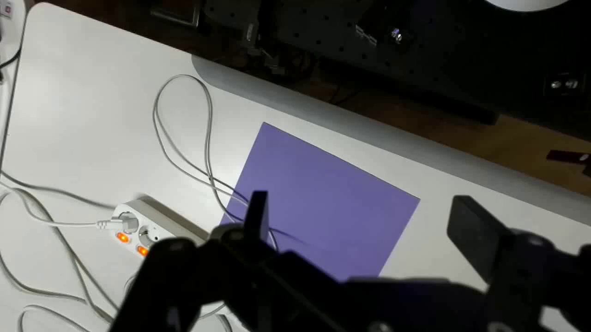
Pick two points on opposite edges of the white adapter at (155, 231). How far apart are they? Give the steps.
True size ≈ 8.5 cm
Opposite edges: (141, 256), (169, 210)
Size in the image = sqrt((169 - 141)^2 + (256 - 210)^2) = 54 px
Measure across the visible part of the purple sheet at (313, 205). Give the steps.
True size ≈ 25.6 cm
Opposite edges: (242, 170), (394, 246)
Size in the image = sqrt((394 - 242)^2 + (246 - 170)^2) = 170 px
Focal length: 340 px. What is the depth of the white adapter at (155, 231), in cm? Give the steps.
Distance from the camera = focal length * true size / size in the image = 340 * 8.5 / 54 = 53.5 cm
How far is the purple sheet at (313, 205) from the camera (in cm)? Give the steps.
Distance from the camera = focal length * true size / size in the image = 340 * 25.6 / 170 = 51.2 cm
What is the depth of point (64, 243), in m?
0.630
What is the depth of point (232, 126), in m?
0.526
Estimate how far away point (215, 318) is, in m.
0.582
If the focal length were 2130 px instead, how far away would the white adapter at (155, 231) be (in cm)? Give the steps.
Distance from the camera = focal length * true size / size in the image = 2130 * 8.5 / 54 = 335.3 cm
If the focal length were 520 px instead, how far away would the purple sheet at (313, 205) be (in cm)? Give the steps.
Distance from the camera = focal length * true size / size in the image = 520 * 25.6 / 170 = 78.3 cm
